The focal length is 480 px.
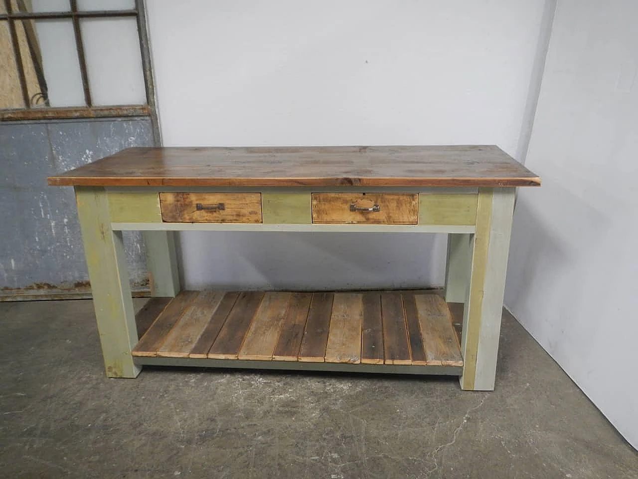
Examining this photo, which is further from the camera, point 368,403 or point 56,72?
point 56,72

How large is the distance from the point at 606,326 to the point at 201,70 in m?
2.25

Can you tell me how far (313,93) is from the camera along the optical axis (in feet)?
8.39

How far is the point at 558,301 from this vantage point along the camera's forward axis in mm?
2238

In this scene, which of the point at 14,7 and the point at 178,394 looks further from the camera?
the point at 14,7

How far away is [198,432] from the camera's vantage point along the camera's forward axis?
1.88 meters

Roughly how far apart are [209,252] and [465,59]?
1778 millimetres

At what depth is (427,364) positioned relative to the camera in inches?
80.0

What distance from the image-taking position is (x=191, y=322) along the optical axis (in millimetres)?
2393

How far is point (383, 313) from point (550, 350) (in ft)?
2.68

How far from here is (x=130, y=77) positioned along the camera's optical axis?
2584mm

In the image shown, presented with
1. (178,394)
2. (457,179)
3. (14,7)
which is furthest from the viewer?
(14,7)

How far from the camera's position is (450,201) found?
180cm

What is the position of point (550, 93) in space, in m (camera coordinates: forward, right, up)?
(2.34, 1.13, 0.71)

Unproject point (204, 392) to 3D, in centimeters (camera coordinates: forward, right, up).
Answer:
(211, -51, -67)

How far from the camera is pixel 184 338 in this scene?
2250 millimetres

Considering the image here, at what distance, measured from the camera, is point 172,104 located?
2.60 meters

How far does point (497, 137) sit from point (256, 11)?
143 cm

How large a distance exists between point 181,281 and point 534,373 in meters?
1.98

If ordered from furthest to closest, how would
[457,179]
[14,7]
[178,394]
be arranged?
[14,7], [178,394], [457,179]

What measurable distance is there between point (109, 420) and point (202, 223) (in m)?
0.89

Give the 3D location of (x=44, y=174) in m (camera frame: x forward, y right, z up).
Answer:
(2.72, -1.56, 0.37)

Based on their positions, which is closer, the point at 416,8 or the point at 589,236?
the point at 589,236
